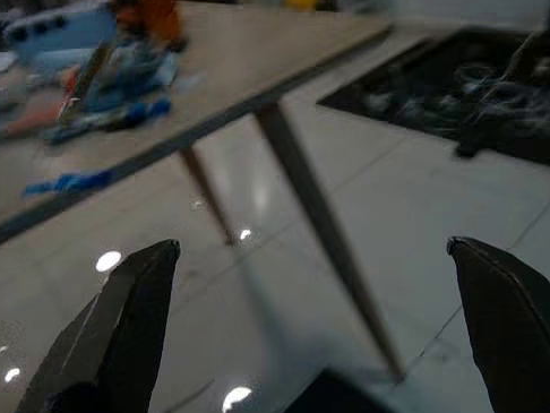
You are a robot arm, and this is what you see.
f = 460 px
Could you check which is nearer to the camera, pixel column 543, row 366 or pixel column 178, row 60? Use a full sentence.
Out of pixel column 543, row 366 and pixel column 178, row 60, closest to the camera is pixel column 543, row 366.
Could you check which is nearer to the camera, pixel column 489, row 330 or pixel column 328, row 52? Use a full sentence.
Out of pixel column 489, row 330 and pixel column 328, row 52, closest to the camera is pixel column 489, row 330.
Could you check which is nearer to the camera, pixel column 34, row 137 or pixel column 120, row 354? Use a full sentence.
Out of pixel column 34, row 137 and pixel column 120, row 354, closest to the camera is pixel column 120, row 354.
Give me the direct distance from pixel column 149, row 306 to pixel column 120, row 354. Use a full sentence.
Measured point to point, pixel column 149, row 306 and pixel column 120, row 354 are 15 mm apart.
How far is pixel column 34, row 137 from pixel column 543, row 366? Use a full sentence.
The Euclidean distance from pixel column 34, row 137 to pixel column 543, row 366 measures 516 mm.
